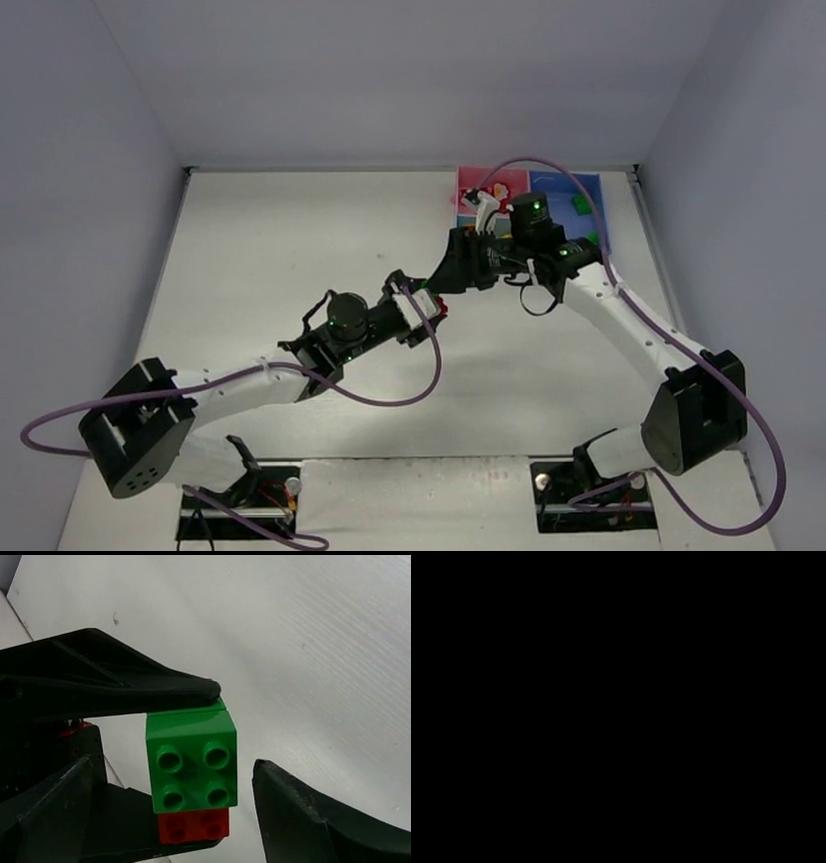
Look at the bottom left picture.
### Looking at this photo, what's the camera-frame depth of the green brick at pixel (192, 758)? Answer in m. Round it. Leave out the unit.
0.14

